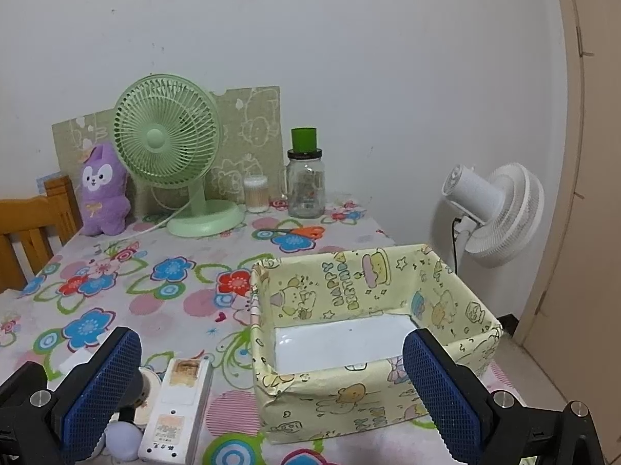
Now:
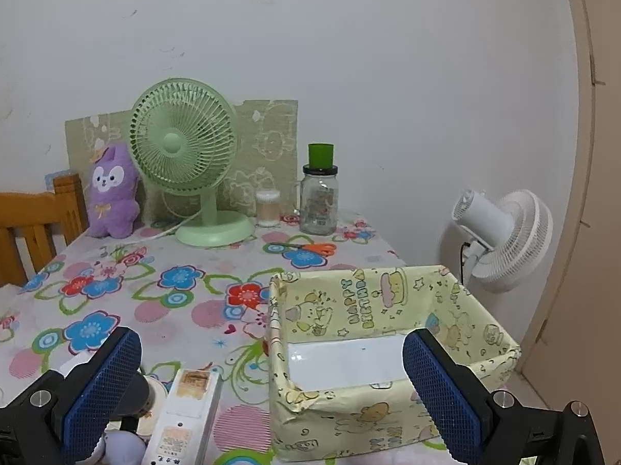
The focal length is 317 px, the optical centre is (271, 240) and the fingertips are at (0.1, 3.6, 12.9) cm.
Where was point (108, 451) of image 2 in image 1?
[108, 442]
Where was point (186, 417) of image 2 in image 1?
[178, 405]
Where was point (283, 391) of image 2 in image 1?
[260, 376]
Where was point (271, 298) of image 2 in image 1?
[253, 285]
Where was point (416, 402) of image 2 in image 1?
[395, 383]
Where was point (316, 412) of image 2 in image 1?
[294, 394]
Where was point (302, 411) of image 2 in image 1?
[278, 394]
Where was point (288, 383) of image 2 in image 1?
[266, 367]
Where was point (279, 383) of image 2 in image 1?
[257, 367]
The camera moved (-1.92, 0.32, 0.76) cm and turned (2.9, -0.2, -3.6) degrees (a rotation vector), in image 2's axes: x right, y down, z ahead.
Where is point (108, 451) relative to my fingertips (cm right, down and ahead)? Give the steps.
Same point in image 1: (108, 442)
Lens distortion: too large to triangulate
Depth: about 19.8 cm
Right of the camera: about -13.8 cm
Down from the camera: about 17.9 cm
From the fingertips = (right, down, depth) - fingertips = (-13.8, 17.9, 19.8) - (0.1, 3.6, 12.9) = (-13.9, 14.3, 6.9) cm
Between the fingers? no
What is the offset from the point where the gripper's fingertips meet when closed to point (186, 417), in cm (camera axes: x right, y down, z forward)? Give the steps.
Same point in image 1: (178, 405)
Lens distortion: too large to triangulate
Depth: about 23.7 cm
Right of the camera: about -7.4 cm
Down from the camera: about 15.4 cm
From the fingertips = (right, down, depth) - fingertips = (-7.4, 15.4, 23.7) - (0.1, 3.6, 12.9) = (-7.5, 11.8, 10.8) cm
Between the fingers? no
